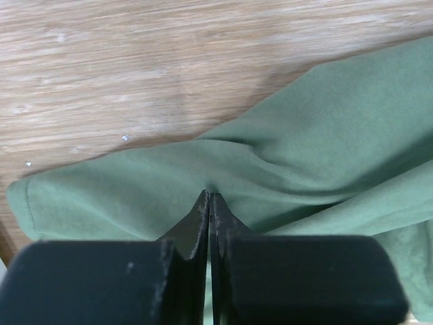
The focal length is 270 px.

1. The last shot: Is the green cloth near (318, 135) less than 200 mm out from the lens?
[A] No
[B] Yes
[B]
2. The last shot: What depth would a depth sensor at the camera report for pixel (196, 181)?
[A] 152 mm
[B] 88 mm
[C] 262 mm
[A]
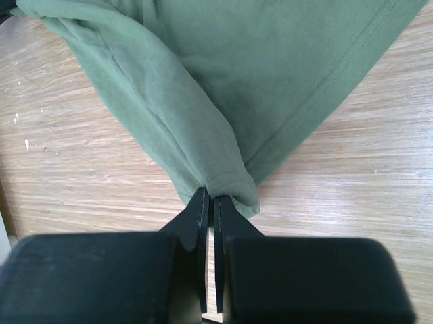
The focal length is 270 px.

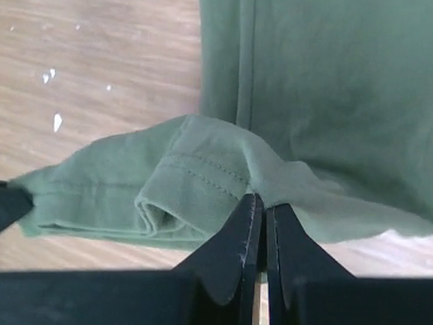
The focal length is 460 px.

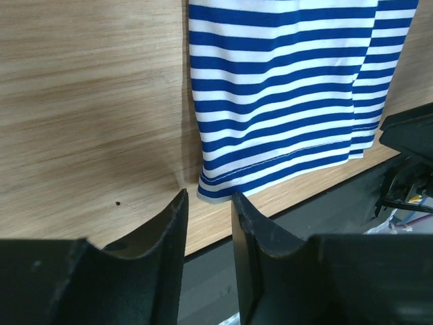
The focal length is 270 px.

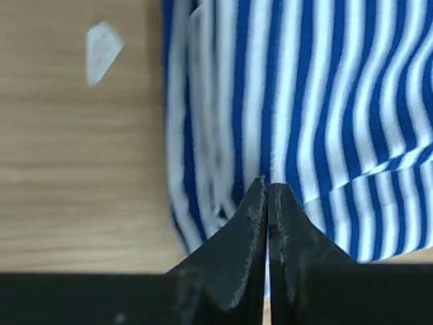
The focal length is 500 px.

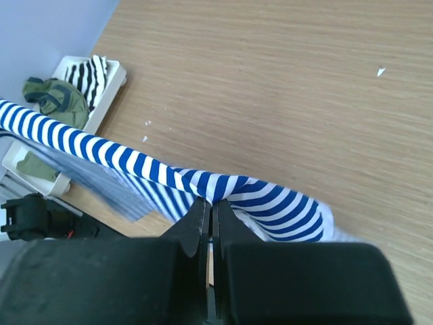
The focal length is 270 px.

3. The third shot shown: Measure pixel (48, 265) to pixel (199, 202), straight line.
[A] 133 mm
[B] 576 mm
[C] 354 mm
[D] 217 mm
[C]
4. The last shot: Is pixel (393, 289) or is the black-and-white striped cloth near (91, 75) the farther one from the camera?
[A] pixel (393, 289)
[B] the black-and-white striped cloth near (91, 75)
[B]
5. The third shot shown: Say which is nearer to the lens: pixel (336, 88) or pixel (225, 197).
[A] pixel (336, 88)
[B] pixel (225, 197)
[B]
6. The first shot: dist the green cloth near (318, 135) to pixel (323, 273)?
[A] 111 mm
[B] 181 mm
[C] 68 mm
[A]
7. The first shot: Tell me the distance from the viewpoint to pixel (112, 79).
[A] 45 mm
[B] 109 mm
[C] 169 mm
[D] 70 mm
[C]
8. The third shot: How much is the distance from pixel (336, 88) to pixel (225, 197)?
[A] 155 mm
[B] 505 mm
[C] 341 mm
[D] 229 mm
[A]
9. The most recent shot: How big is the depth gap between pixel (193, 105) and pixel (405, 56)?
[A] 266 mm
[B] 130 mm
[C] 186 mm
[B]
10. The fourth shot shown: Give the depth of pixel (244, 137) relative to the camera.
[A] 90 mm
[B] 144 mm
[B]
